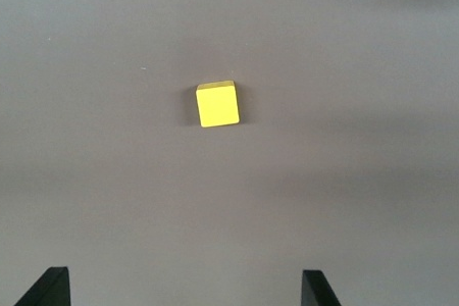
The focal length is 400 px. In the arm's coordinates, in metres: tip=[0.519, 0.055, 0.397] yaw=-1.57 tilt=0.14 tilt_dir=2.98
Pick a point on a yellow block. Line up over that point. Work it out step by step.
Yellow block: at (216, 98)
Going straight down, the gripper lands at: (210, 114)
Error right in the image: about 0.009 m
Error up in the image: about 0.021 m
Image right, in the arm's axes = (cos(yaw), sin(yaw)) = (cos(-1.57), sin(-1.57)) = (0.001, -1.000)
Image up, in the arm's axes = (-sin(yaw), cos(yaw)) = (1.000, 0.001)
Move = error right * image right + error up * image up = 0.009 * (0.001, -1.000) + 0.021 * (1.000, 0.001) = (0.021, -0.009) m
Target = tip + move = (0.519, 0.055) + (0.021, -0.009) = (0.540, 0.046) m
Length of the move = sqrt(0.021^2 + (-0.009)^2) = 0.023 m
Lined up before moving (within 0.02 m)? 0.023 >= 0.02, so no
